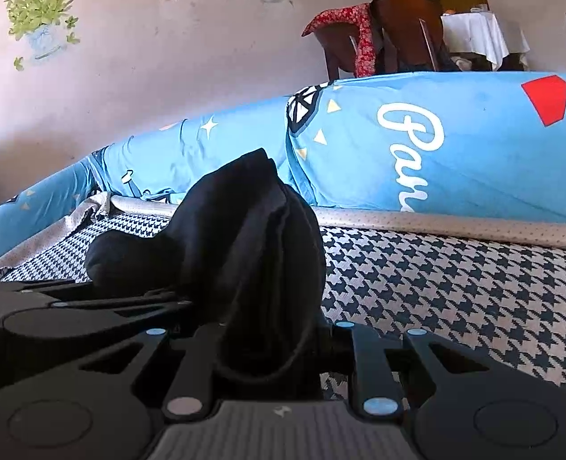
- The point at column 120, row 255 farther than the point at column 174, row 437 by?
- Around 14.7 centimetres
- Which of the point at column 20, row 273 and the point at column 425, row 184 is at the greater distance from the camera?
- The point at column 20, row 273
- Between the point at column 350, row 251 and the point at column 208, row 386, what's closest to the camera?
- The point at column 208, row 386
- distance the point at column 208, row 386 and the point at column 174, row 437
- Around 1.6 centimetres
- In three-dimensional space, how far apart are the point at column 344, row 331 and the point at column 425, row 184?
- Around 32.6 centimetres
